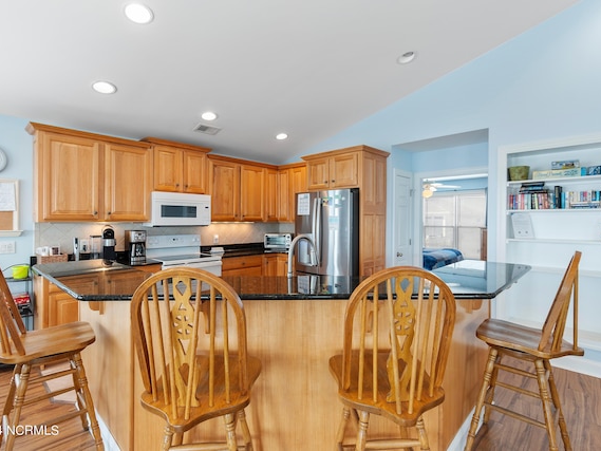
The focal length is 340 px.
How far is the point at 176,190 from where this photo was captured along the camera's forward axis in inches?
164

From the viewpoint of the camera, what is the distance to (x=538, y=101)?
10.7ft

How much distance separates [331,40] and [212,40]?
96 cm

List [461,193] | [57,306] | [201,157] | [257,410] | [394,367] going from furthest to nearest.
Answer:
[461,193], [201,157], [57,306], [257,410], [394,367]

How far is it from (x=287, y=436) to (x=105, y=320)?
3.73ft

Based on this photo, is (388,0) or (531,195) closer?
(388,0)

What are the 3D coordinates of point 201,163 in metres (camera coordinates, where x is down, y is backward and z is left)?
(-0.81, -4.41, 1.29)

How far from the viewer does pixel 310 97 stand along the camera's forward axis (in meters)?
3.72

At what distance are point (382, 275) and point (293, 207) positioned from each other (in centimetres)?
405

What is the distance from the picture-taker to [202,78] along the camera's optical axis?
3100mm

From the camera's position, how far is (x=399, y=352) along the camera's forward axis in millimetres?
1323

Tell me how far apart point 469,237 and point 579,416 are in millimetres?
6749

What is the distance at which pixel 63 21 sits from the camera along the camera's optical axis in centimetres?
224

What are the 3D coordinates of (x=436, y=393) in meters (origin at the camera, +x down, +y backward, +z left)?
(0.65, -1.31, -0.53)

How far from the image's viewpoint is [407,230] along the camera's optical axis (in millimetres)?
4673

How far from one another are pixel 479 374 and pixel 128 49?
3.40m

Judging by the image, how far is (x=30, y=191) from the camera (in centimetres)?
339

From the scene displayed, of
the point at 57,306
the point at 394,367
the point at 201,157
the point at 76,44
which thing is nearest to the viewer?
the point at 394,367

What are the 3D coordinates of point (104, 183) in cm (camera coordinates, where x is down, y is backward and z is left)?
(-45, -364, 211)

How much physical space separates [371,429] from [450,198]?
8.28 meters

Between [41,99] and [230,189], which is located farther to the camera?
[230,189]

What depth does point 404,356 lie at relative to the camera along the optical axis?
1.29 metres
